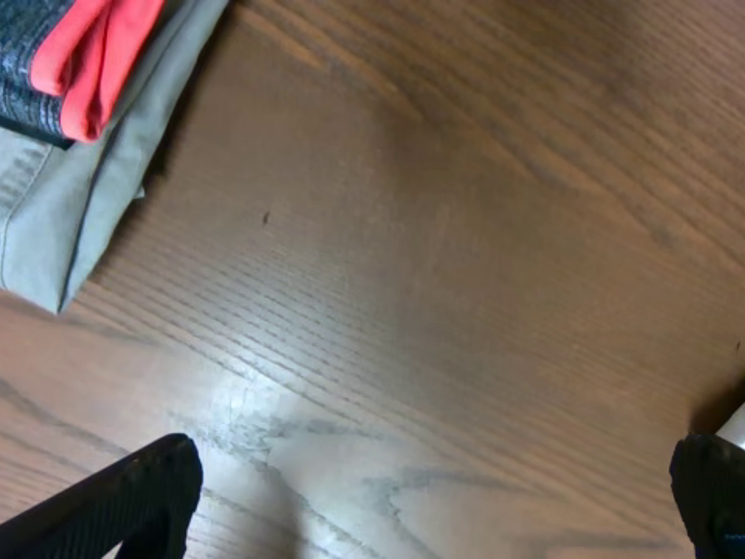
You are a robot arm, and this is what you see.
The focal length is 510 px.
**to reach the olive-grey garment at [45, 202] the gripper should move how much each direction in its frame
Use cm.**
18.1 centimetres to the left, 0.3 centimetres up, 15.2 centimetres forward

